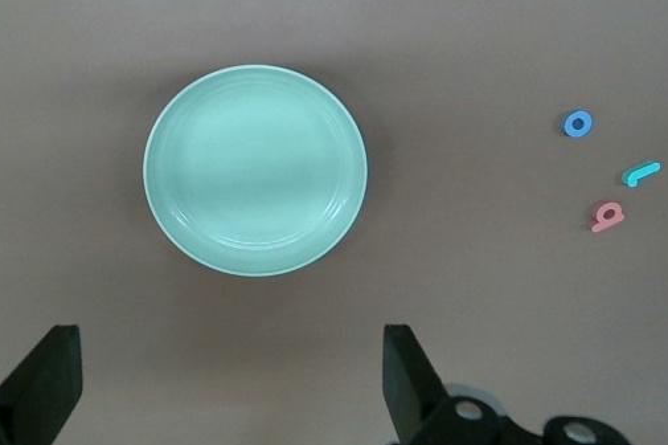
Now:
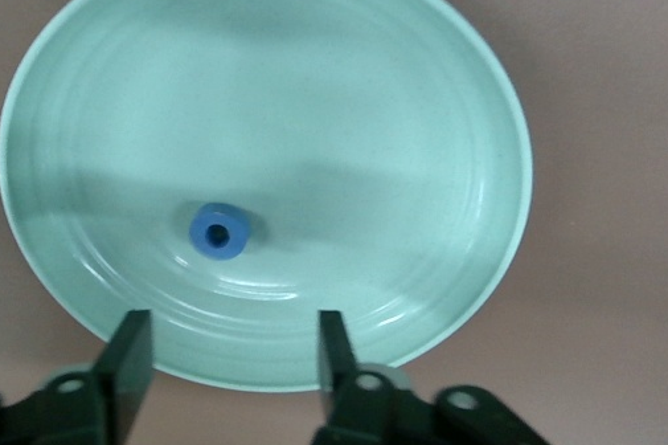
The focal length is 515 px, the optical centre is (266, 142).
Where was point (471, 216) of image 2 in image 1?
[347, 156]
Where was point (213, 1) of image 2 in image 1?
[214, 96]
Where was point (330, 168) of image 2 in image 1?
[281, 153]
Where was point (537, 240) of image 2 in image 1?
[388, 162]
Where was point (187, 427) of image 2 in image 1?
[256, 326]
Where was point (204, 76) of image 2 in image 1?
[218, 127]
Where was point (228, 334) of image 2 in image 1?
[260, 250]
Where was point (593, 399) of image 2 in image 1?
[459, 243]
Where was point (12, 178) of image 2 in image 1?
[150, 189]
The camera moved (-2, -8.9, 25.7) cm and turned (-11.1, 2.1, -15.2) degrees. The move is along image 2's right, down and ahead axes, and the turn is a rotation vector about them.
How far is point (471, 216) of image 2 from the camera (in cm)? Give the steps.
In image 1: (347, 156)
Lens distortion: small
Corrected for the turn = (347, 156) rotated by (11.1, -2.1, 15.2) degrees = (335, 75)
Parallax in y = 75 - 216 = -141 px
Pixels from centre = 75 - 142 = -67 px
Depth = (focal length × move down - pixels from centre × move ahead) / parallax = (515 × (-8.9) - (-67) × 25.7) / (-141) = (-4583.5 - (-1721.9)) / (-141) = -2861.6 / (-141) = 20.3 cm
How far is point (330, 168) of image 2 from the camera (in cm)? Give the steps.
In image 1: (281, 153)
Lens distortion: small
Corrected for the turn = (281, 153) rotated by (11.1, -2.1, 15.2) degrees = (272, 55)
Parallax in y = 55 - 168 = -113 px
Pixels from centre = 55 - 142 = -87 px
Depth = (focal length × move down - pixels from centre × move ahead) / parallax = (515 × (-8.9) - (-87) × 25.7) / (-113) = (-4583.5 - (-2235.9)) / (-113) = -2347.6 / (-113) = 20.8 cm
